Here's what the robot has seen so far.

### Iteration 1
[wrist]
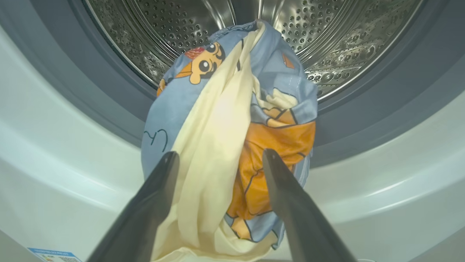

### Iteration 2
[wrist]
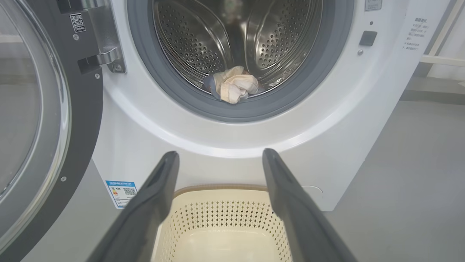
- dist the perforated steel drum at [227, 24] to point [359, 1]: 0.358 m
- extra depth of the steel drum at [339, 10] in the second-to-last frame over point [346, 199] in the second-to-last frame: 0.169 m
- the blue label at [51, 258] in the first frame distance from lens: 0.303 m
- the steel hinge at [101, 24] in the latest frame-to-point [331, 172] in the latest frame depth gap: 0.202 m
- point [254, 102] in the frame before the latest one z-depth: 0.134 m
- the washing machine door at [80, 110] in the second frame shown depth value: 0.267 m
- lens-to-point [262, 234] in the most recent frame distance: 0.536 m
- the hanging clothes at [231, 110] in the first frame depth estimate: 0.131 m
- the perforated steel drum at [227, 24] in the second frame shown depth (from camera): 0.563 m
